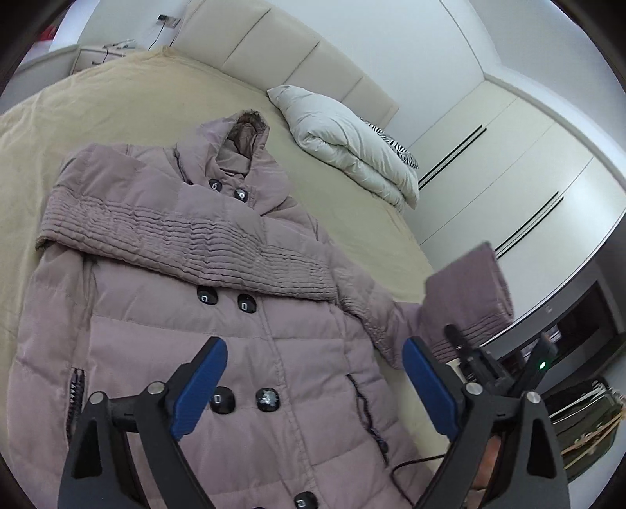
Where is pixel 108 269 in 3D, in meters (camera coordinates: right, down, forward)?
(-0.187, -0.003, 0.160)

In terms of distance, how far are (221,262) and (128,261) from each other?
103 mm

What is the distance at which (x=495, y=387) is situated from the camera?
0.168 meters

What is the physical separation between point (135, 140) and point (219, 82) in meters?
0.942

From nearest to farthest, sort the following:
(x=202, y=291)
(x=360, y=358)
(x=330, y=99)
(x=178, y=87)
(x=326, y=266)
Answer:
1. (x=202, y=291)
2. (x=360, y=358)
3. (x=326, y=266)
4. (x=178, y=87)
5. (x=330, y=99)

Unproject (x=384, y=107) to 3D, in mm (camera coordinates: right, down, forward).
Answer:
(568, -1333, 1559)

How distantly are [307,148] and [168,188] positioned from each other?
0.754 meters

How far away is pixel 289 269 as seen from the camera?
1.099 feet

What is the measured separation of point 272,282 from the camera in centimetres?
29.5

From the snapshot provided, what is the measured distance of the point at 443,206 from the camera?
1729 mm

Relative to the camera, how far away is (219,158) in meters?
0.388

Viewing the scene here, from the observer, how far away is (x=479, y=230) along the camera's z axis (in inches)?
57.55

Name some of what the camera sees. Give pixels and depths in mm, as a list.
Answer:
- coat [188, 337]: 188 mm

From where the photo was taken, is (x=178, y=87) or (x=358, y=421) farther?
(x=178, y=87)

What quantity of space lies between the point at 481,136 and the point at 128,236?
238.4 centimetres

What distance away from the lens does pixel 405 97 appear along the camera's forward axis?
62.09 inches

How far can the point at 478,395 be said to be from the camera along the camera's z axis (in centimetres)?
6.4

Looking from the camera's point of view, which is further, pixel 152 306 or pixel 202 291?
pixel 202 291
